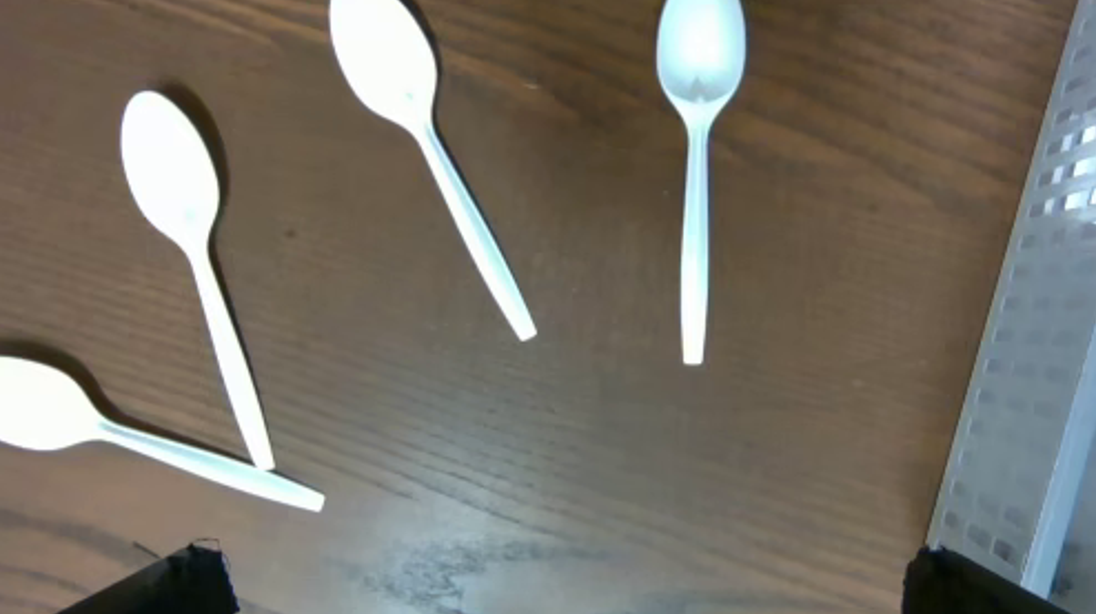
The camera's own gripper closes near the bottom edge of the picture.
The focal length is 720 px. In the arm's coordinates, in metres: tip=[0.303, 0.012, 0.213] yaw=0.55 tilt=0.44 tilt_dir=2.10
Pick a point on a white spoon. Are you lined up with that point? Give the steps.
White spoon: at (167, 162)
Going straight down, the gripper lands at: (553, 403)
Error right in the picture ~ -0.166 m
Error up in the picture ~ 0.103 m
Picture right, in the arm's axes = (cos(yaw), sin(yaw)) = (cos(0.55), sin(0.55)) = (0.853, 0.523)
Picture up, in the arm's axes = (-sin(yaw), cos(yaw)) = (-0.523, 0.853)
Move = error right * picture right + error up * picture up = -0.166 * (0.853, 0.523) + 0.103 * (-0.523, 0.853) = (-0.195, 0.001) m
Target = tip + move = (0.303, 0.012) + (-0.195, 0.001) = (0.108, 0.013) m
Distance to move = sqrt((-0.195)**2 + 0.001**2) = 0.195 m
Lined up (within 0.02 m)? 0.195 >= 0.02, so no
